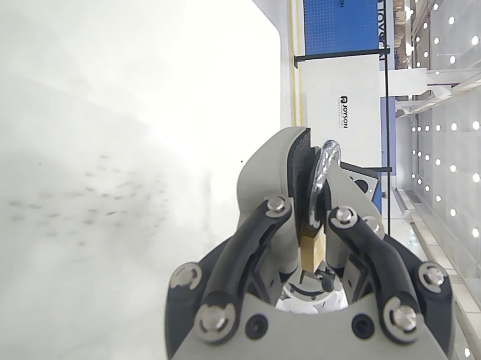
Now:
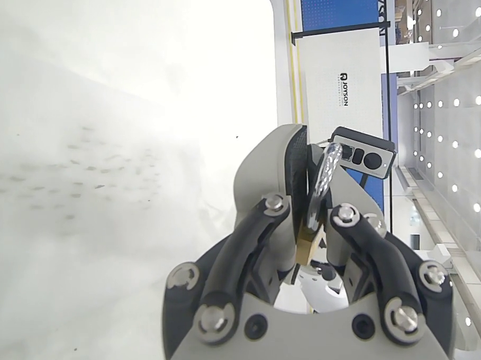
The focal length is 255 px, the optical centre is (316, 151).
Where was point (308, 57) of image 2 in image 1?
[309, 80]
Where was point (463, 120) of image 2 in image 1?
[461, 144]
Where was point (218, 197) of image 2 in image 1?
[221, 221]
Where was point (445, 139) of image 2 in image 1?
[443, 162]
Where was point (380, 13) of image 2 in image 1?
[380, 39]
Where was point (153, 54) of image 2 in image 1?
[170, 85]
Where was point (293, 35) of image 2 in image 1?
[296, 58]
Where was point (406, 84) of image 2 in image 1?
[404, 108]
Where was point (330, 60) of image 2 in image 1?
[331, 83]
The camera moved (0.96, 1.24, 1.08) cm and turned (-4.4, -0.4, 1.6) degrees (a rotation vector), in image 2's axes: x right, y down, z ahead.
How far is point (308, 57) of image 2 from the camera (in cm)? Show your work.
Same point in image 1: (309, 80)
Lens distortion: small
With the camera's turn undone = (309, 80) rotated by (4.4, 0.4, -1.6) degrees = (308, 59)
Parallax in y = 59 - 57 = 2 px, too small to triangulate
Depth by eye ≈ 299.3 cm
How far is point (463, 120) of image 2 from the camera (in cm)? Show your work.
Same point in image 1: (461, 144)
Lens distortion: small
With the camera's turn undone = (461, 144) rotated by (4.4, 0.4, -1.6) degrees = (464, 120)
Parallax in x = 464 - 463 = 1 px, too small to triangulate
Depth by eye ≈ 560.1 cm
